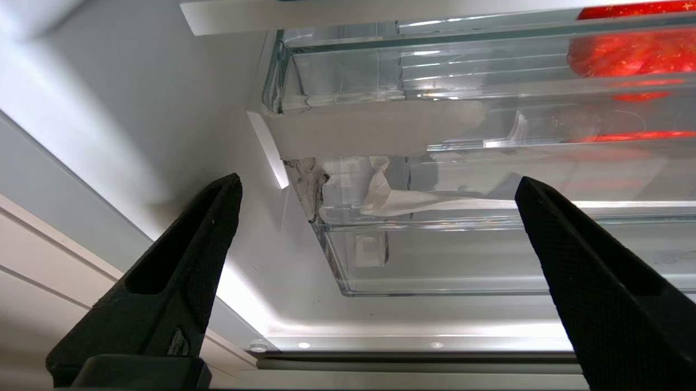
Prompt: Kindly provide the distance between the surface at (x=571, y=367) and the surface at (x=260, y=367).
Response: ~201 millimetres

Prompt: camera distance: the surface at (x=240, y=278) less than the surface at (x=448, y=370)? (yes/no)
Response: Yes

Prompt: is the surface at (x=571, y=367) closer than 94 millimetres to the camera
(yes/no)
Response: No

